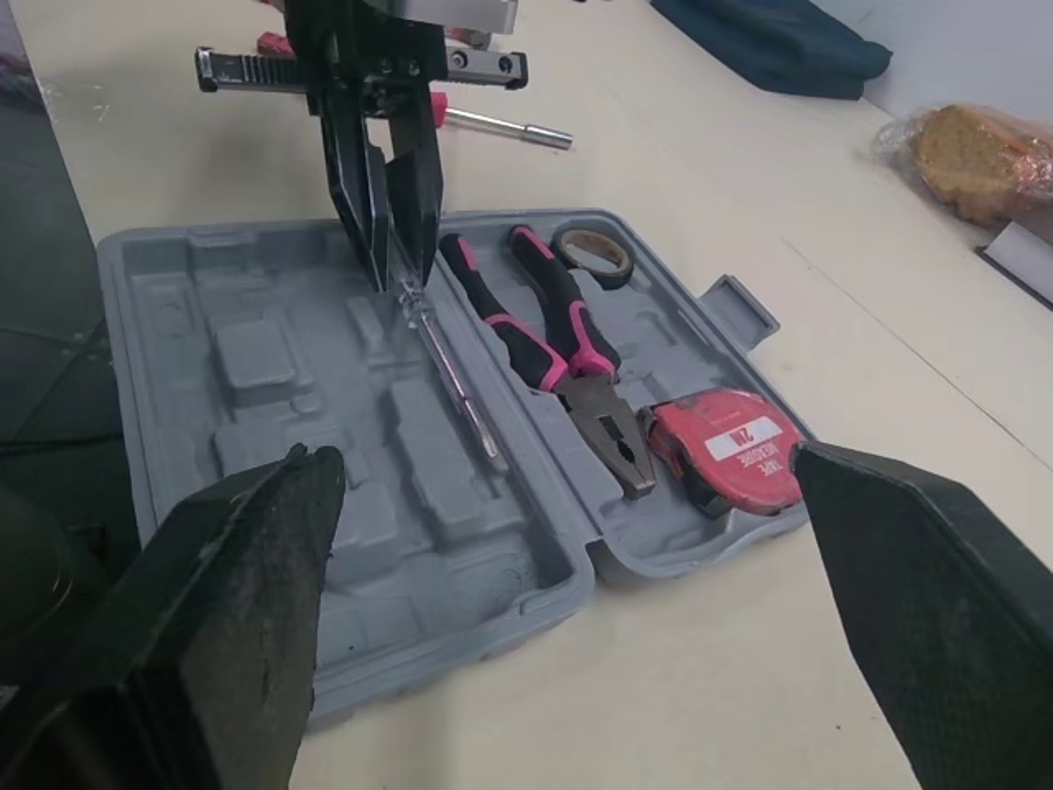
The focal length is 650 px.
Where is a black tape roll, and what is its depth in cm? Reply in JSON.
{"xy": [571, 239], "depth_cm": 34.8}
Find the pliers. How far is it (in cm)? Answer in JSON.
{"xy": [576, 366], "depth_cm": 27.4}
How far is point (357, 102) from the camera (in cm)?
24.6
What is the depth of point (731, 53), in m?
0.691
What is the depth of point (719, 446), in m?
0.260
